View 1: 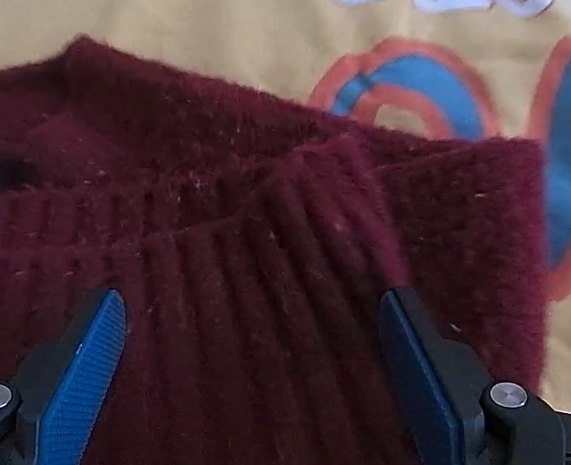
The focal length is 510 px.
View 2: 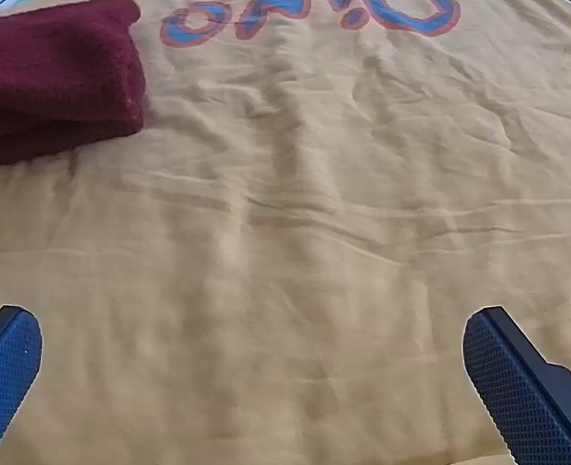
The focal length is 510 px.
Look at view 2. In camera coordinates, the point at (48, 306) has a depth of 30.6 cm.
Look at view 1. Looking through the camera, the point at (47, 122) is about 18.2 cm away.
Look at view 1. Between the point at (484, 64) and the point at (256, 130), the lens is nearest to the point at (256, 130).
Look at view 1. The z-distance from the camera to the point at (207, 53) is 21.5 cm.
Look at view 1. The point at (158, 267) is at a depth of 14.8 cm.
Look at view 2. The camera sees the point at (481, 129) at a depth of 39.0 cm.
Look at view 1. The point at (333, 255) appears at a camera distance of 13.9 cm.
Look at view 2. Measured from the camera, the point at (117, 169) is 38.1 cm away.
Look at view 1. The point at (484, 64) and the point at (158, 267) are 16.2 cm apart.
